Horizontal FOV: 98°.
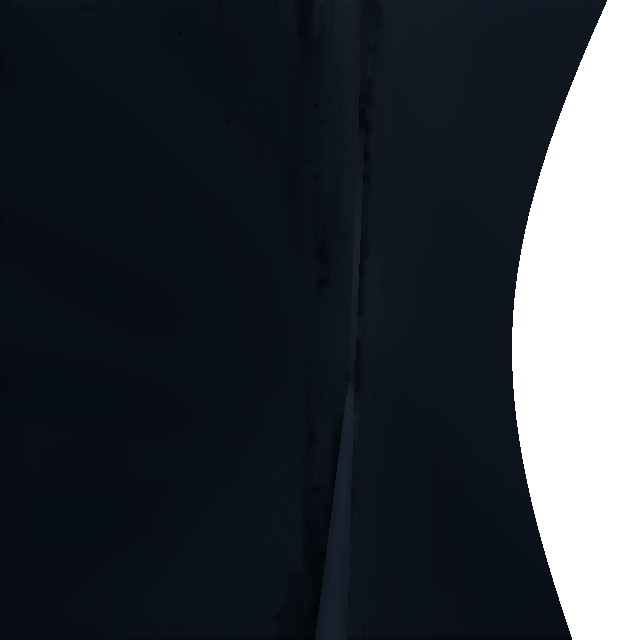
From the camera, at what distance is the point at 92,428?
76 millimetres

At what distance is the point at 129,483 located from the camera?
0.09 m

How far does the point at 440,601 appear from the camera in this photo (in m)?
0.03

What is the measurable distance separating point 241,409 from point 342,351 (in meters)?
1.39

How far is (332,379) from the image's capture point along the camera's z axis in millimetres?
911

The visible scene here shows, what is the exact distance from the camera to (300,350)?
0.36 meters

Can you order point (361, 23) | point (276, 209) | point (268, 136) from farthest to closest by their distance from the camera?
point (361, 23), point (276, 209), point (268, 136)

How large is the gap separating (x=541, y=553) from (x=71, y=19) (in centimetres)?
12.1

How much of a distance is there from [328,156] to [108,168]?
1.890 ft

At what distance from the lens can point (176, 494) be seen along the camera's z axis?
0.11 m

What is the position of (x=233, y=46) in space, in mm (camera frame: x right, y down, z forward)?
(-46, -146, 146)

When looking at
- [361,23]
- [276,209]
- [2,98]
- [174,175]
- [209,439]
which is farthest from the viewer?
[361,23]

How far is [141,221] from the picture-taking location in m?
0.09

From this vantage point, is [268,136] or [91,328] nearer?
[91,328]

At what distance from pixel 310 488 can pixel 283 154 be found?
0.52 metres

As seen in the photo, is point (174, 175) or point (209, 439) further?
point (209, 439)

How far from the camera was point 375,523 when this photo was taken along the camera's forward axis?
94 mm

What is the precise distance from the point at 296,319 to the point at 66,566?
0.27 m

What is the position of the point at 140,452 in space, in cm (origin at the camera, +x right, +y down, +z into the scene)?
(-6.1, 4.5, 9.3)

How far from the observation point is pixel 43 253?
6.2 centimetres

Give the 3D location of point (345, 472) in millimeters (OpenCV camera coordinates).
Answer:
(134, 800, 1441)

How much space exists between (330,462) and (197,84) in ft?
3.46
